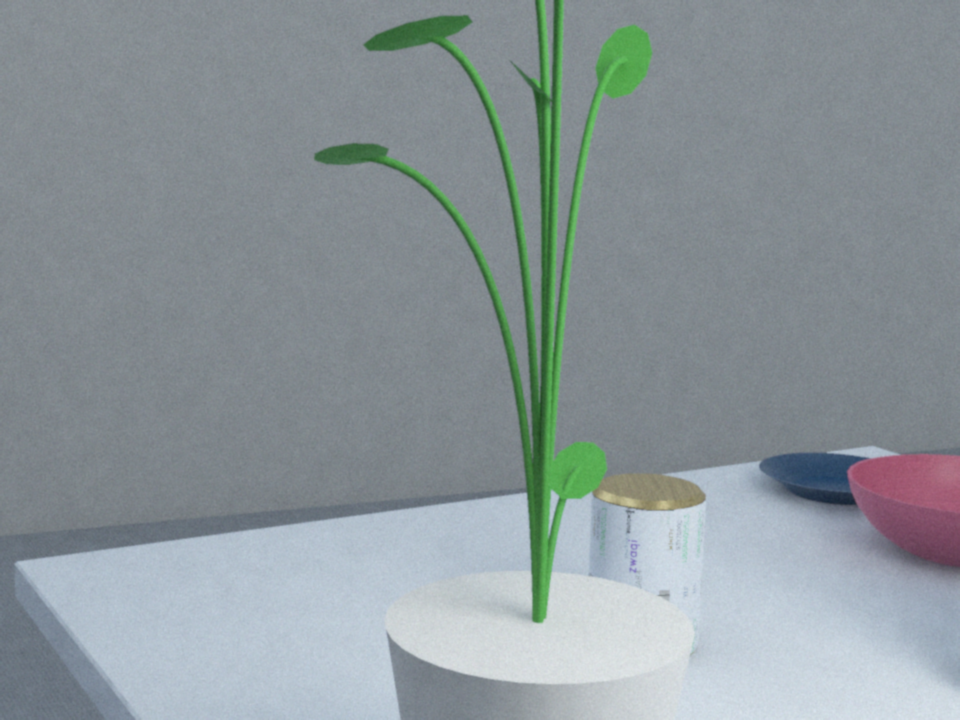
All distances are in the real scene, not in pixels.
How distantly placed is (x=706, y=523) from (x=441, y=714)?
66.8cm

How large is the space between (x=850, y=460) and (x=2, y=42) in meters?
2.75

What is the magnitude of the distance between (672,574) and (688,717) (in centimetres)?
9.7

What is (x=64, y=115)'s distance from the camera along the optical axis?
3621 millimetres

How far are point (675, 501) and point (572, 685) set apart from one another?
338 mm

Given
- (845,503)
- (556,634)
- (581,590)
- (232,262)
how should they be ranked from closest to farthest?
(556,634) → (581,590) → (845,503) → (232,262)

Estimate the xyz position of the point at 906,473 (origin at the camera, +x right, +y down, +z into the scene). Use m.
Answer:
(0.369, 0.098, 1.260)

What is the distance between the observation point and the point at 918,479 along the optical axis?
4.136 ft

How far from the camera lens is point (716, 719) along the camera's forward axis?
2.814 feet

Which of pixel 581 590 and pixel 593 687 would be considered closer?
pixel 593 687

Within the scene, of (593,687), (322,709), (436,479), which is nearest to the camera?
(593,687)

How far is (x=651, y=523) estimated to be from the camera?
912mm

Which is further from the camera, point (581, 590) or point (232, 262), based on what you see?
point (232, 262)

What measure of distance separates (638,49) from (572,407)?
364.2 cm

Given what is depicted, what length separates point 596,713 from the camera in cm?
59.9

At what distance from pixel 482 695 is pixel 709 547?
612 millimetres

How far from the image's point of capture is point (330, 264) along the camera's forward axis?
3.97 meters

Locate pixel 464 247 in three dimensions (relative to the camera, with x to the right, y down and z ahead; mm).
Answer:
(-44, -318, 4115)

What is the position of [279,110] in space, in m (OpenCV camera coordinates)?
(-0.528, -0.657, 3.834)

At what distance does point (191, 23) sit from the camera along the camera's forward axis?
3.70 m

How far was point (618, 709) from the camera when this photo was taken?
0.60m

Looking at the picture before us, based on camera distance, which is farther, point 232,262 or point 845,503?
point 232,262

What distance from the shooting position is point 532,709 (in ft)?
1.95
